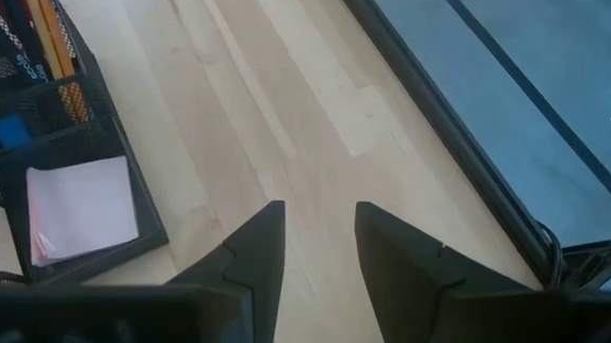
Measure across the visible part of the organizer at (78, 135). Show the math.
Real size ≈ 16.5 cm
Edge pixels: (5, 59), (92, 275)
Size in the image = √((92 - 5)² + (275 - 59)²) = 233 px
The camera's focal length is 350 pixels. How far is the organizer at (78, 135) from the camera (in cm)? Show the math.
Depth = focal length × real size / size in the image = 350 × 16.5 / 233 = 24.8 cm
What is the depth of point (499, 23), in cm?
157.9
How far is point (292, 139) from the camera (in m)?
0.33
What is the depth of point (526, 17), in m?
1.62
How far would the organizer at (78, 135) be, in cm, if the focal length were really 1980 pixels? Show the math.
Depth = focal length × real size / size in the image = 1980 × 16.5 / 233 = 140.2 cm
